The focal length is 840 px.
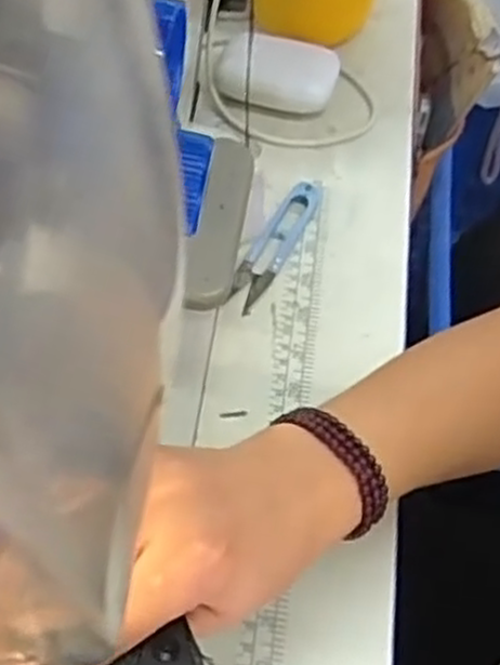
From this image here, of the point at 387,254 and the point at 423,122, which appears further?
the point at 423,122

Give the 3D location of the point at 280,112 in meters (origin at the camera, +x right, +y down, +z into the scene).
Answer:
(0.021, -0.152, 0.582)

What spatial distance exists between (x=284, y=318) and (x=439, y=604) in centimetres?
26.9

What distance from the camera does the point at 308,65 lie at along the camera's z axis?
0.59 m

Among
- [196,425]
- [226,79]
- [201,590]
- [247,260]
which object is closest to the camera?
[201,590]

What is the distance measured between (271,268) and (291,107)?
133 mm

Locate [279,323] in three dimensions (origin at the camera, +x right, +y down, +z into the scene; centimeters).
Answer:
(1.7, -0.5, 50.1)

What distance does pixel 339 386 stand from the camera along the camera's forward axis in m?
0.48

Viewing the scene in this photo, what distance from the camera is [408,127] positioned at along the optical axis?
586 mm

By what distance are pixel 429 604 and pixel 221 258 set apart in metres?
0.35

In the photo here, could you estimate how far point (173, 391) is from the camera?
1.579 ft

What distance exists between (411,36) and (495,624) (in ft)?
1.44

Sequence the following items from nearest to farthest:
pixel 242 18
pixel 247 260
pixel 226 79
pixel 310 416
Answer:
pixel 310 416
pixel 247 260
pixel 226 79
pixel 242 18

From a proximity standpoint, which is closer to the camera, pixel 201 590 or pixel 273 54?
pixel 201 590

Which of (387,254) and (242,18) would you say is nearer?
(387,254)

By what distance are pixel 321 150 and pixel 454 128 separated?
0.13m

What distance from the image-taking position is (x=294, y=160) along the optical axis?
568mm

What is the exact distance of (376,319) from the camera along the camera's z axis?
1.644ft

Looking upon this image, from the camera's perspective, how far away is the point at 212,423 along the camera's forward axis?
18.38 inches

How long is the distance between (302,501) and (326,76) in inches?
15.01

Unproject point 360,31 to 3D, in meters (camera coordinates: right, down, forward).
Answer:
(0.080, -0.217, 0.608)

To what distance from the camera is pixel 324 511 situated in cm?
29.5

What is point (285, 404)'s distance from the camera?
0.48m
